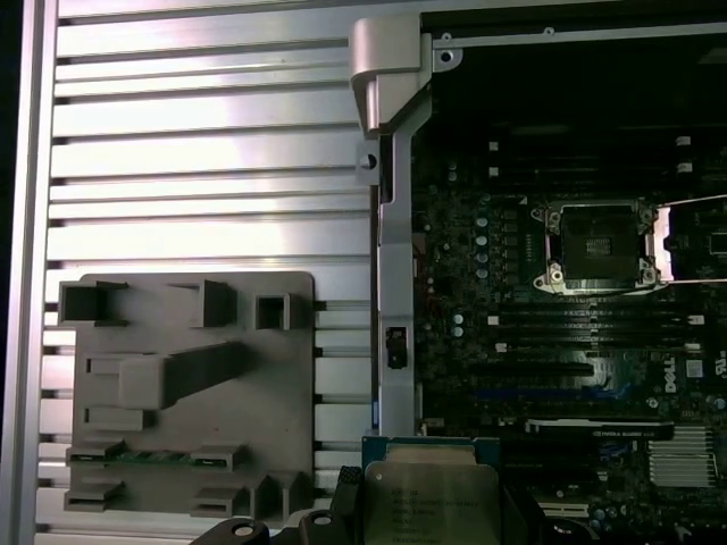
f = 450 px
What's the z-distance of the cpu at pixel <432, 494> from the camera in centimetres? Number only.
=> 13.8
What's the z-distance of pixel <525, 135> from the camera in centimetres? Number only.
=> 35.3
What's the z-distance of pixel <510, 324> from the camera in centimetres? Number only.
=> 35.2
What's the z-distance of pixel <174, 447> from the camera in centimetres? Number only.
=> 37.9
What's the z-distance of pixel <668, 408> from the camera in centimetres? Number only.
=> 33.0
What's the z-distance of pixel <173, 309> from the camera in centimetres? Number only.
=> 38.7
In the actual world, pixel <510, 324> is how far from the cpu at pixel <432, 494> in centimetres? Number only.
=> 23.6
Work out which of pixel <362, 100> and pixel <666, 237> is closer to the camera.
=> pixel <362, 100>
